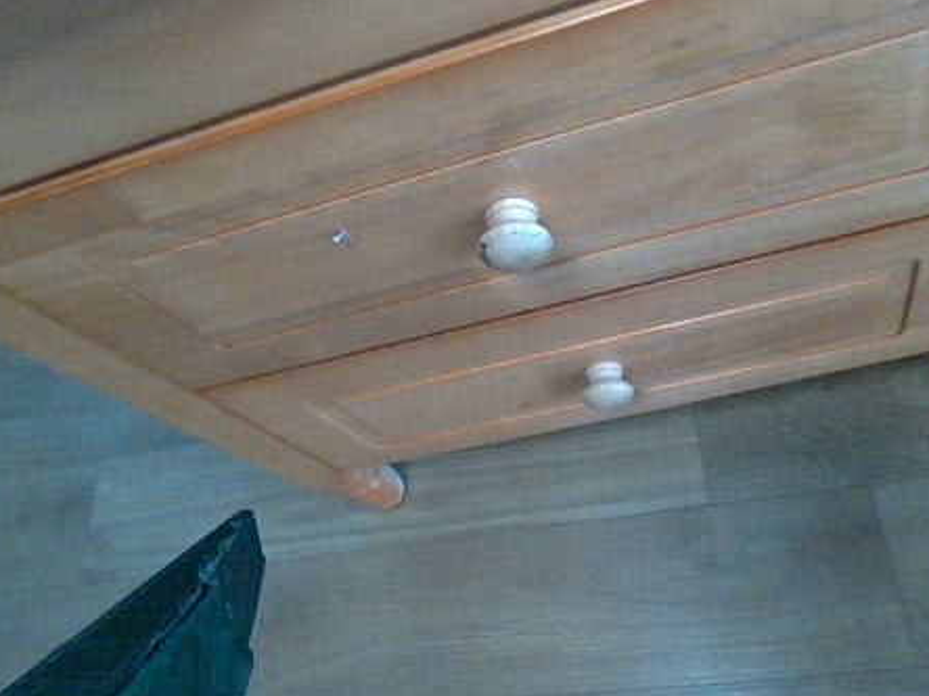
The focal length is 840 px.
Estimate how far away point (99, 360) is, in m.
0.36
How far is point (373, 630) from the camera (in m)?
0.59
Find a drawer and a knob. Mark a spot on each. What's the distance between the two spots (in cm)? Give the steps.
Drawer: at (900, 291), depth ≈ 37.2 cm
Knob: at (513, 245), depth ≈ 27.3 cm
Gap across the image ≈ 17.3 cm
Depth gap = 37.2 − 27.3 = 9.9 cm
Total distance = √(gap across the image² + depth gap²) = √(17.3² + 9.9²) = 19.9 cm
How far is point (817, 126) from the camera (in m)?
0.26
